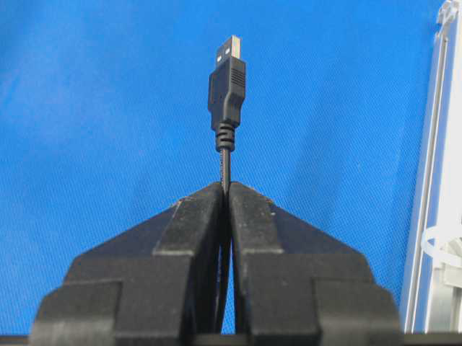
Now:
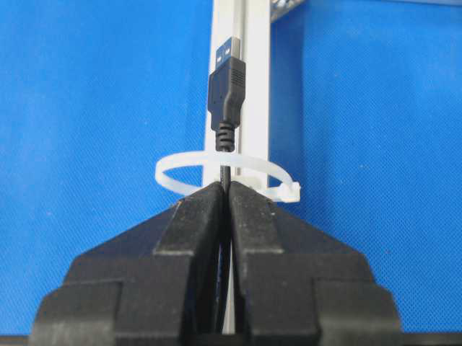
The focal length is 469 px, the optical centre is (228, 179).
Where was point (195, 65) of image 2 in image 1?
[419, 97]
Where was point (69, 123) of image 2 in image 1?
[291, 129]
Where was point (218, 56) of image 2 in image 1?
moved
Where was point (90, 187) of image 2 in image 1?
[308, 197]
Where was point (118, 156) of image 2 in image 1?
[336, 172]
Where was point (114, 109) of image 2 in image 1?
[336, 124]
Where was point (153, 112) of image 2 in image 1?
[374, 135]
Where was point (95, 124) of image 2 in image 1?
[316, 135]
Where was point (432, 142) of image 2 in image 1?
out of view
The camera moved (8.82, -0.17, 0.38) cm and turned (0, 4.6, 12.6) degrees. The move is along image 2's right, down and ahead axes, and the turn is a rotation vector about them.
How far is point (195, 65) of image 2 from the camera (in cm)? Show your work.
Match in image 1: (419, 97)
Lens distortion: small
With the camera's turn undone = (419, 97) rotated by (0, -4.6, -12.6) degrees = (355, 65)
Disparity in x = 355 - 195 = 160 px
Pixels from centre = 355 - 228 = 127 px
Depth = (focal length × move right - pixels from centre × move ahead) / disparity = (469 × 8.82 - 127 × 0.38) / 160 = (4136.58 - 48.26) / 160 = 4088.32 / 160 = 25.6 cm
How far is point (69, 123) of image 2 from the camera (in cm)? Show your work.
Match in image 1: (291, 129)
Lens distortion: small
With the camera's turn undone = (291, 129) rotated by (0, -4.6, -12.6) degrees = (241, 121)
Disparity in x = 241 - 69 = 172 px
Pixels from centre = 241 - 228 = 13 px
Depth = (focal length × move right - pixels from centre × move ahead) / disparity = (469 × 8.82 - 13 × 0.38) / 172 = (4136.58 - 4.94) / 172 = 4131.64 / 172 = 24.0 cm
